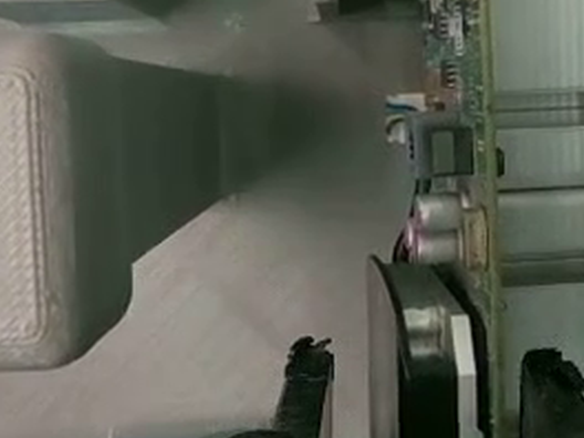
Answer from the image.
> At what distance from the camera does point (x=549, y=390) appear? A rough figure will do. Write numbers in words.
thirteen centimetres
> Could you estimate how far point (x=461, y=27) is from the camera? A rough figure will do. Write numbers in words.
thirteen centimetres
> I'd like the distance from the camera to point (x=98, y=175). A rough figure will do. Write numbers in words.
eight centimetres
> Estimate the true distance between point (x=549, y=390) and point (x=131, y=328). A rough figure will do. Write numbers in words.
twelve centimetres
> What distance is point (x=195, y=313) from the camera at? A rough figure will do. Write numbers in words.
twenty-two centimetres
